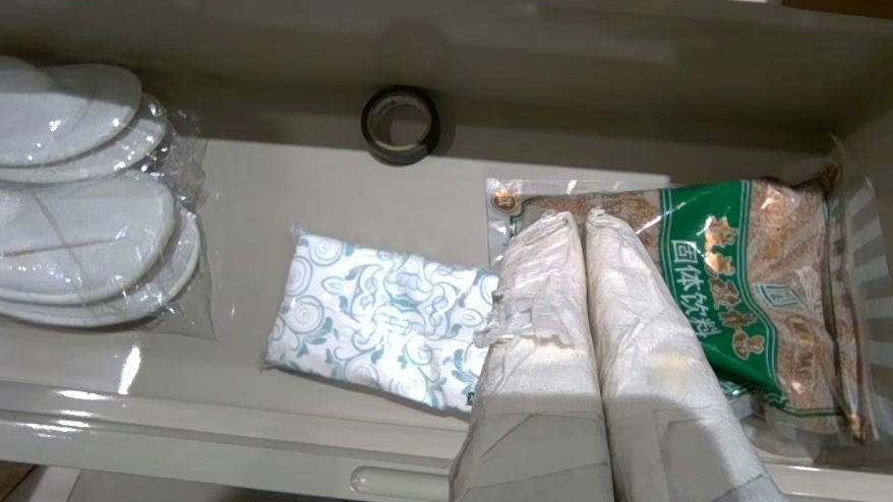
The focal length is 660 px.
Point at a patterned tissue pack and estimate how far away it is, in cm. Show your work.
Pixel: (379, 311)
Edges: (284, 292), (476, 344)
Apparent span = sqrt((476 - 284)^2 + (344 - 292)^2) = 199 px
Real span ≈ 14.8 cm
Distance = focal length * real span / apparent span = 660 * 14.8 / 199 = 49.1 cm
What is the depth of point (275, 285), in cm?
51.8
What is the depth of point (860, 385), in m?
0.431
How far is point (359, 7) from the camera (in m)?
0.406
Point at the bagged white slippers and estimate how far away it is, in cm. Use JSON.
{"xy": [23, 208], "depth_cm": 49.5}
